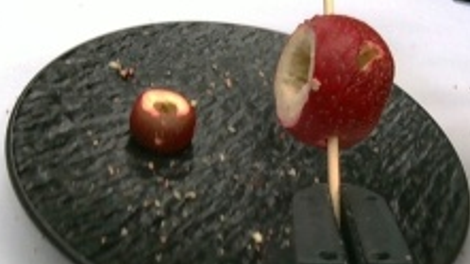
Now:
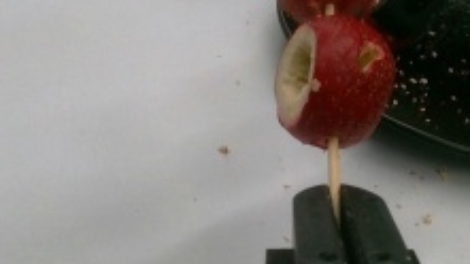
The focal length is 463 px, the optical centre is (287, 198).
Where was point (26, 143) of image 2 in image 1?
out of view
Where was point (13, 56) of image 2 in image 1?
out of view
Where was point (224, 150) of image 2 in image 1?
out of view
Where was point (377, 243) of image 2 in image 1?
on the gripper
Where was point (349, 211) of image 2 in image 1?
on the gripper
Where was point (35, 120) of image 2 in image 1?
out of view
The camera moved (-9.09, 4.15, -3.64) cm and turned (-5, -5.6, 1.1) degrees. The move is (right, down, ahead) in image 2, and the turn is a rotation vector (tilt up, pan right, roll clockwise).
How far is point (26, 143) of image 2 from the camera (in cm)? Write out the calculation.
Match in image 1: out of view, so can't triangulate
Estimated depth: about 18.6 cm
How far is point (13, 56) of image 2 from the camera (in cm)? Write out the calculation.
Match in image 1: out of view, so can't triangulate
Estimated depth: about 22.0 cm
